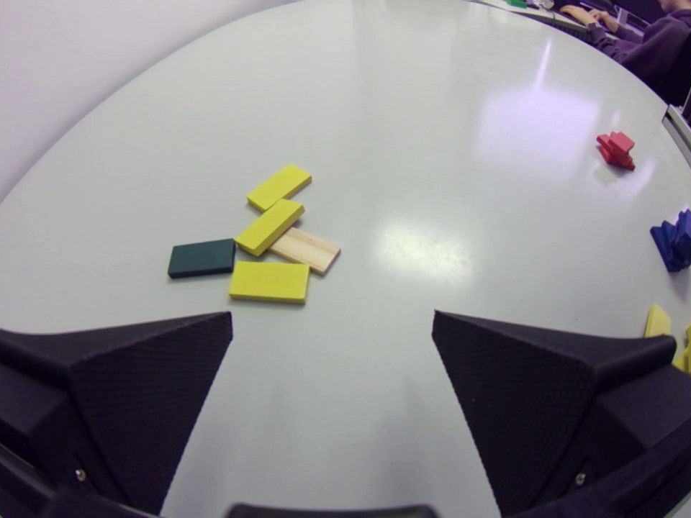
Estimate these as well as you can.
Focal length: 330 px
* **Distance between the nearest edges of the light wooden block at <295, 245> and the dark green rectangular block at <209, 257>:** 22 mm
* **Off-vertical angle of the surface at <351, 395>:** 90°
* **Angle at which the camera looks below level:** 55°
